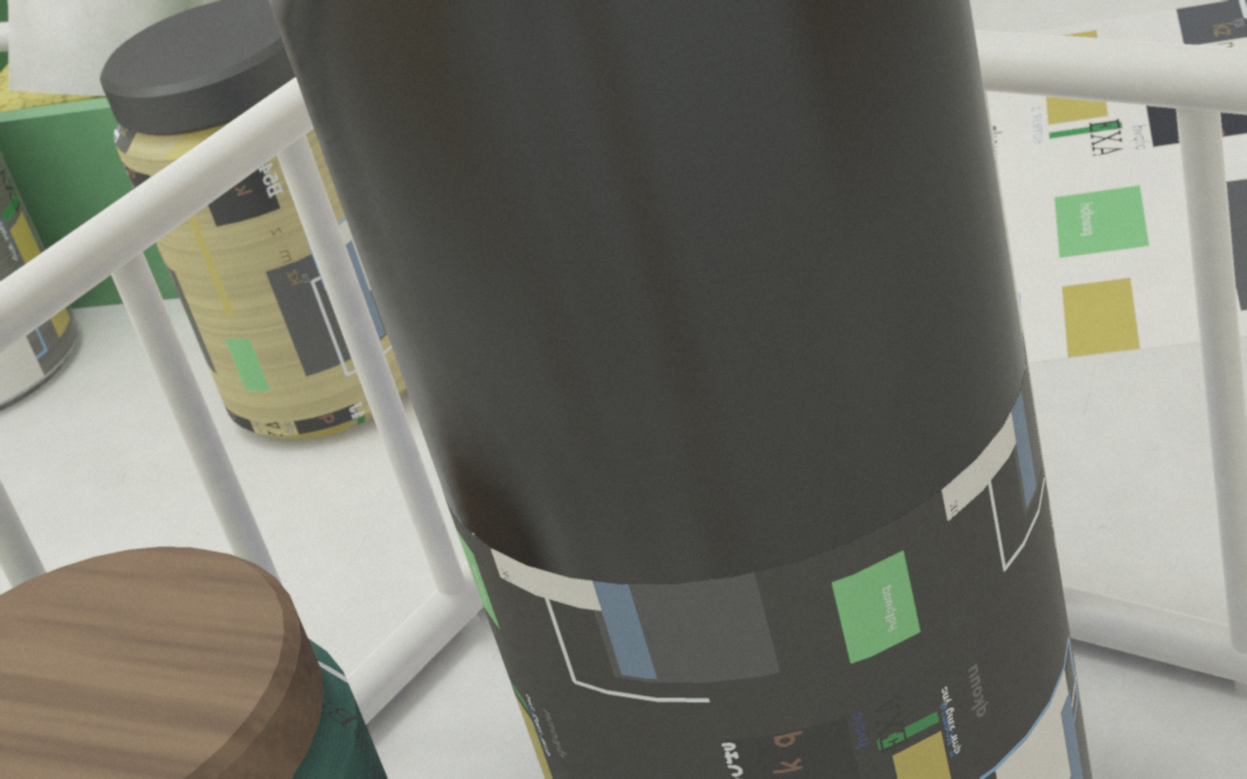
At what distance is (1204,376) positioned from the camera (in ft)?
1.310

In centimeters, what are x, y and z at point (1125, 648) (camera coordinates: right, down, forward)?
(11.1, 5.7, 45.2)

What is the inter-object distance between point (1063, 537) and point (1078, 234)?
0.143 meters

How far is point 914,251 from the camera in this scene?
0.253 m

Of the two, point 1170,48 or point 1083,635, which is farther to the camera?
point 1083,635

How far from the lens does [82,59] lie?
714mm

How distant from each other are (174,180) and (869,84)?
0.221 metres

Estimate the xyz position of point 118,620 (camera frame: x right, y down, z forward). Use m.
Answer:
(-0.079, 0.036, 0.322)

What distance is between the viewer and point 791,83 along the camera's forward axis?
233 mm

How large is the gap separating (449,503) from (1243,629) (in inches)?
8.26

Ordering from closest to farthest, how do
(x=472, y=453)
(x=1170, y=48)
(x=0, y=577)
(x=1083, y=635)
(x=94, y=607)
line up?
(x=472, y=453) < (x=94, y=607) < (x=1170, y=48) < (x=1083, y=635) < (x=0, y=577)

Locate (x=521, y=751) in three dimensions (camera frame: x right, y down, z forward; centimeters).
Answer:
(-2.4, 8.5, 48.1)

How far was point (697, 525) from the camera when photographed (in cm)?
26.1

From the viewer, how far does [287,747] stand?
0.301m

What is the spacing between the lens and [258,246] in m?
0.576

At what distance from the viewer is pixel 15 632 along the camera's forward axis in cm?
32.6

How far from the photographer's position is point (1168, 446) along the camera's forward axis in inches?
20.38

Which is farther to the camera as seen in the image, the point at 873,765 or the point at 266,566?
the point at 266,566

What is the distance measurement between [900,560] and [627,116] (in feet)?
0.250

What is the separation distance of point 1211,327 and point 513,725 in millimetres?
193

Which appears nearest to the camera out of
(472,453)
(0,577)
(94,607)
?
(472,453)

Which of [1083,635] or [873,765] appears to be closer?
[873,765]

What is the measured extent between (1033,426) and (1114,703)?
174 mm
